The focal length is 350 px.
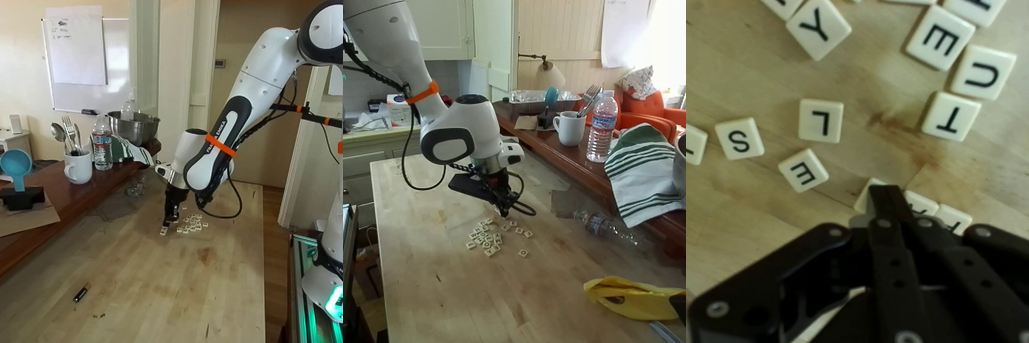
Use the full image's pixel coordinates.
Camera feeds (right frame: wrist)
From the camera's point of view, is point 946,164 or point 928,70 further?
point 946,164

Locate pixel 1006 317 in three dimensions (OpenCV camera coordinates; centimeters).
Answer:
(3.1, 3.1, 7.8)

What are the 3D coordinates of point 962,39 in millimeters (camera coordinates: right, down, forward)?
(38, -49, 135)

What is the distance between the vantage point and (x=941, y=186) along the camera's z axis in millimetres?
175

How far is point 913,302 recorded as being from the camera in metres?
0.081

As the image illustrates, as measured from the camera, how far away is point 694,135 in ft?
0.512

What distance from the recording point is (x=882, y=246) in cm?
10.7

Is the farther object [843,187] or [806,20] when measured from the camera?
[843,187]

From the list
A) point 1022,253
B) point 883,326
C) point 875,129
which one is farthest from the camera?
point 875,129

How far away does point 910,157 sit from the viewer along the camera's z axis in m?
0.167

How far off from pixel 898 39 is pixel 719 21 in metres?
0.071

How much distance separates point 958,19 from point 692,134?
0.398ft

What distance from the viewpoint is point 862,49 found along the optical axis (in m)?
0.140

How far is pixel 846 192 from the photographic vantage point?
0.178 metres

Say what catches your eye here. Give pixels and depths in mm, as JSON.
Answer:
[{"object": "tiles", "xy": [820, 128], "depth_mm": 155}]

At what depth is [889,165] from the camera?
16.9cm

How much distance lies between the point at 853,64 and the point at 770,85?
0.037 metres

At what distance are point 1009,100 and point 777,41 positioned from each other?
98 mm
